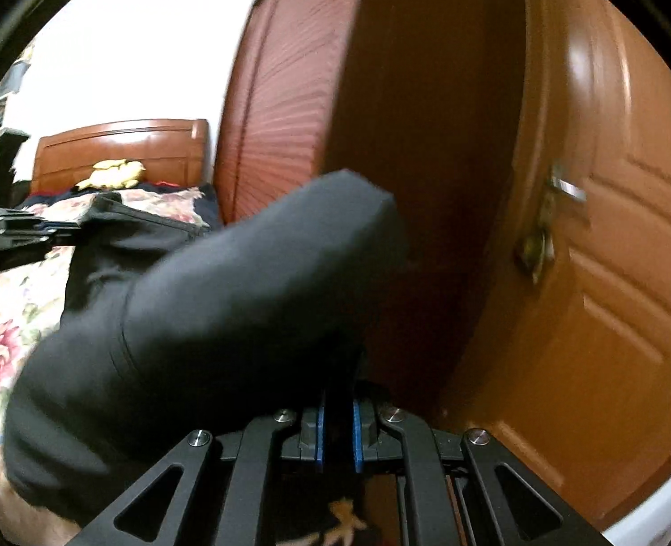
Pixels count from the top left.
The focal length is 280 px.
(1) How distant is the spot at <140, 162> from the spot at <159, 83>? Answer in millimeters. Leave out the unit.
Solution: 559
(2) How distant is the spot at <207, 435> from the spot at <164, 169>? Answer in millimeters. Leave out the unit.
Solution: 1809
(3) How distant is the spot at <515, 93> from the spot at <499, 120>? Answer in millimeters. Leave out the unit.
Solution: 98
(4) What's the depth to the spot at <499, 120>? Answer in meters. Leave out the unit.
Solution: 0.476
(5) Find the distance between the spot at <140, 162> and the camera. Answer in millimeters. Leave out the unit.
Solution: 1330
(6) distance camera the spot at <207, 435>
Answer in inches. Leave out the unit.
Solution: 2.8
